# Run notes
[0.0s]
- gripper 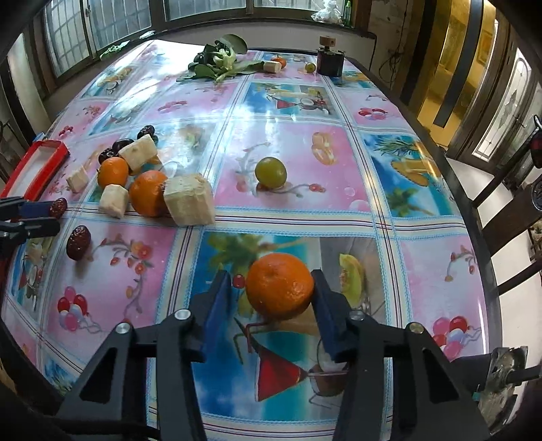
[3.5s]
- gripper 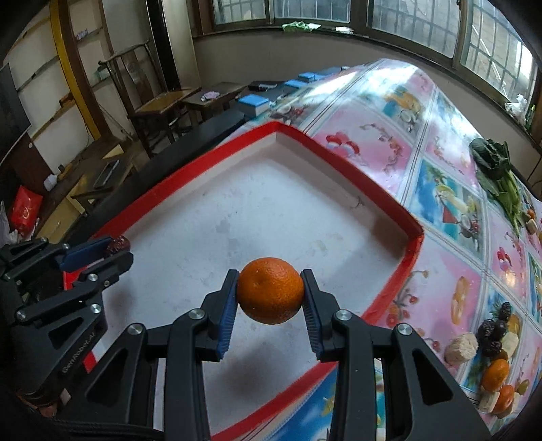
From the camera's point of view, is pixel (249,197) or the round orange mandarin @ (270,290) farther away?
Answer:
pixel (249,197)
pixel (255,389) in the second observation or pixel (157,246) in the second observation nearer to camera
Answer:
pixel (255,389) in the second observation
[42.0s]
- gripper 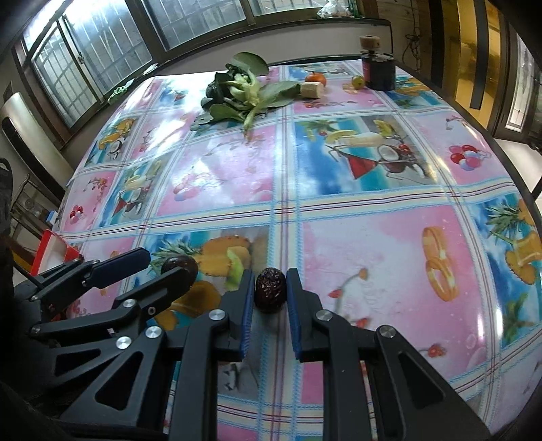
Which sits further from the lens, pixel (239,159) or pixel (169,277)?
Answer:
pixel (239,159)
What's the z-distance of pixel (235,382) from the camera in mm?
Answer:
99
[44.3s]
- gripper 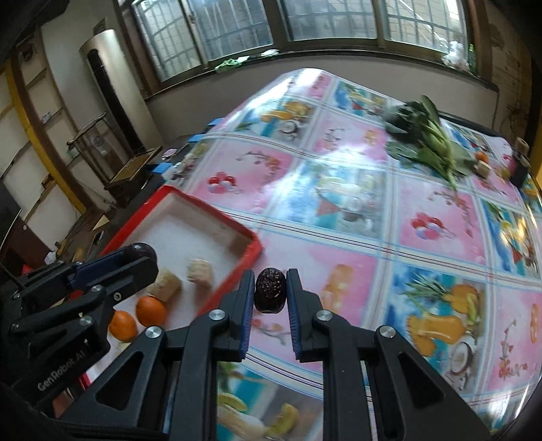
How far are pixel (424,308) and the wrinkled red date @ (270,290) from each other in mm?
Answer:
154
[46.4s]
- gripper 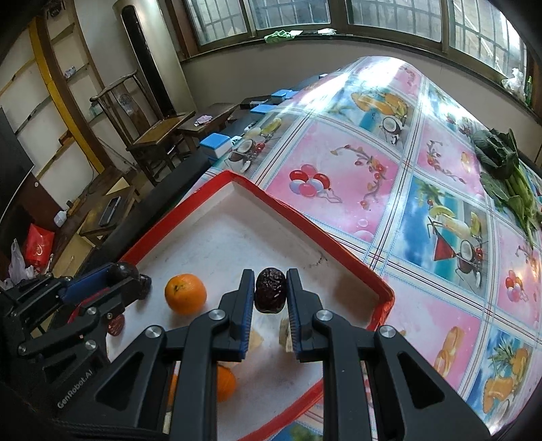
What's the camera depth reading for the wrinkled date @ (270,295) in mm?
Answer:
111
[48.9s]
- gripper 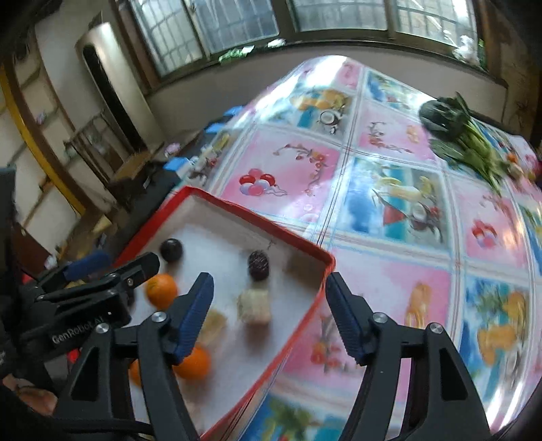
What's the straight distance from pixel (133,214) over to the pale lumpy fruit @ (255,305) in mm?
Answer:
286
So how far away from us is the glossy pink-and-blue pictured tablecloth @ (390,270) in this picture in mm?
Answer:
160
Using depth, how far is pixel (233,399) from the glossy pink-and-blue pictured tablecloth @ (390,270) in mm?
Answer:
172
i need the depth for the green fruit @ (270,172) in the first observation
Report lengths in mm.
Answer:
155
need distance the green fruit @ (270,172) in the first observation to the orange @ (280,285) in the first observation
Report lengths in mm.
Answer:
92
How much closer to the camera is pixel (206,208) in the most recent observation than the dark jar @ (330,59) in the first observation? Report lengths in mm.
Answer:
62
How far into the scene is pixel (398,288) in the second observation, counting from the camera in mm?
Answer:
122
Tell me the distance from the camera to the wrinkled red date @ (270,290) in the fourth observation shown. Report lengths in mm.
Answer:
112
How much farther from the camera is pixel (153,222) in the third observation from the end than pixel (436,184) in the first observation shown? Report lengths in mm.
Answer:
130
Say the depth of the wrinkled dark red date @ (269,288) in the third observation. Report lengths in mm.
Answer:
112
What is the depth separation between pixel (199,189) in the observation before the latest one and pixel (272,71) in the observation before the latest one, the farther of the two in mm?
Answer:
907
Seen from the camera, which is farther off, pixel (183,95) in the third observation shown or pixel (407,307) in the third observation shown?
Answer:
pixel (183,95) in the third observation shown
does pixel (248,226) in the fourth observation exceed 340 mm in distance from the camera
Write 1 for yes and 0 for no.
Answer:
0
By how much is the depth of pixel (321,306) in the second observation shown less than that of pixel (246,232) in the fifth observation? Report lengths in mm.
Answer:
122
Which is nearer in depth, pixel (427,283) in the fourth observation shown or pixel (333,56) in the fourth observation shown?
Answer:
pixel (427,283) in the fourth observation shown
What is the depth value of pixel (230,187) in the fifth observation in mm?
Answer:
230
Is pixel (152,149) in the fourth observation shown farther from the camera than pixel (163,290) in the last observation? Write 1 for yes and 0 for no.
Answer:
1
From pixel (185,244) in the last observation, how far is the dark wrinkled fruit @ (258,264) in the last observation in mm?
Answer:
101
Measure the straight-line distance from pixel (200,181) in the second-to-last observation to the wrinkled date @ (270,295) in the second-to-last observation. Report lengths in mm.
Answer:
193
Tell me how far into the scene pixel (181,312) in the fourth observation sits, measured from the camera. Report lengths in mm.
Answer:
196
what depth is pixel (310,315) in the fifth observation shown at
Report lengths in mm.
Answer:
80
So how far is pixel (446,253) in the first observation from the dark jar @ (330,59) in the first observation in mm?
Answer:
401
